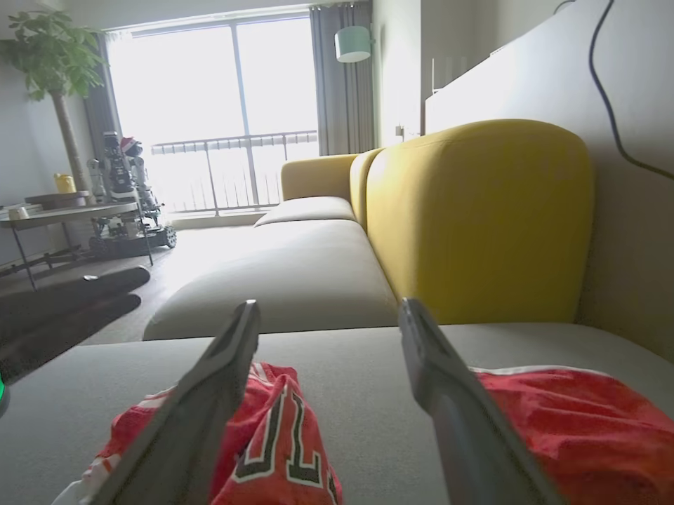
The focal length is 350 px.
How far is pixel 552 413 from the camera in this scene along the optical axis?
0.259 meters

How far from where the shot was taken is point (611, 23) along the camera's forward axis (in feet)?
1.780

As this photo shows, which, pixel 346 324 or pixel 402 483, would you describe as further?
pixel 346 324

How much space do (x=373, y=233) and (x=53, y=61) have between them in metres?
2.984

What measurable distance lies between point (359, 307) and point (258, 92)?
3382 mm

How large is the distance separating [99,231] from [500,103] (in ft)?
9.829

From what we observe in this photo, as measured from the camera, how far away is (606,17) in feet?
1.814

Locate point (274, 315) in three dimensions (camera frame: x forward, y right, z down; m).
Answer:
(0.707, -0.126, 0.130)

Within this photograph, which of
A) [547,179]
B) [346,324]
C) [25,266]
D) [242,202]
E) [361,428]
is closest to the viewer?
[361,428]

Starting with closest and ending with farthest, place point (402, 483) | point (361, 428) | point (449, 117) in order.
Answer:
point (402, 483)
point (361, 428)
point (449, 117)

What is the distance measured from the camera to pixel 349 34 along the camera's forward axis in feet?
9.140

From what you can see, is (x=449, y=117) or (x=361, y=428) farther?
(x=449, y=117)

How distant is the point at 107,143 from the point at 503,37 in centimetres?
266.7

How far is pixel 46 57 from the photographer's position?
2.485 meters

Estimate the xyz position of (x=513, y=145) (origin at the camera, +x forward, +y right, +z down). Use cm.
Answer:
(55.7, 27.9, -16.9)

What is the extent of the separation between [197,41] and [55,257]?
2.389 metres

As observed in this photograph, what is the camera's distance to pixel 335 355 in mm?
447

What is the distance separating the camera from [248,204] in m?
3.814

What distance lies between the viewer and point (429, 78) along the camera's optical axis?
1.674 m

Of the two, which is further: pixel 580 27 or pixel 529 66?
pixel 529 66

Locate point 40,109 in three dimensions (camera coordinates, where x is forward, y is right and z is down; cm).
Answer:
(273.2, -247.6, -120.2)

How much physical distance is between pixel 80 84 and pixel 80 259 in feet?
4.691

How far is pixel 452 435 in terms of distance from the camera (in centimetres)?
7.1
